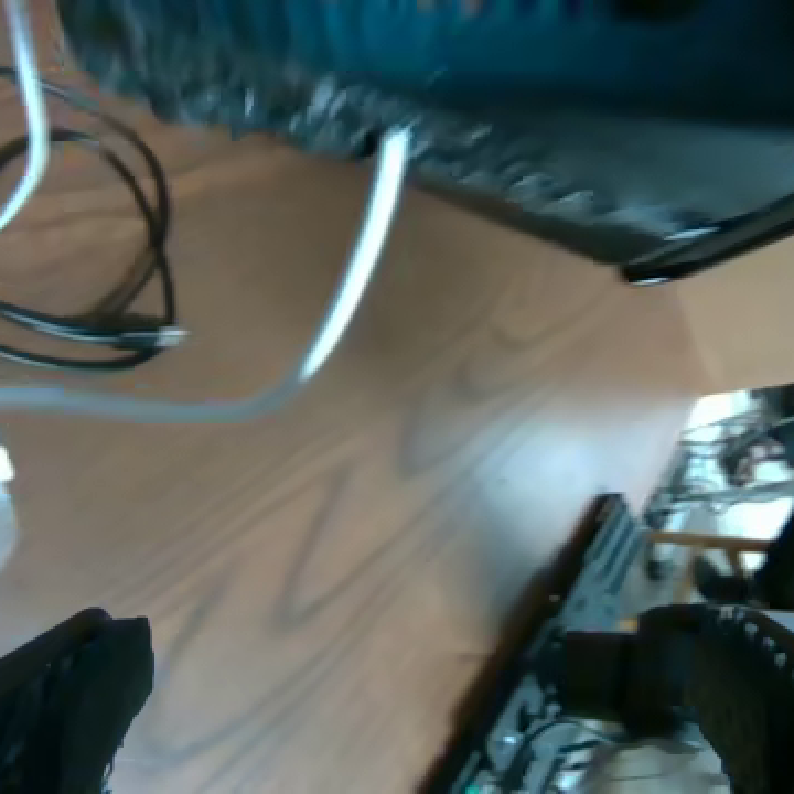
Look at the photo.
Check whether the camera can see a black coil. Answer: Yes.
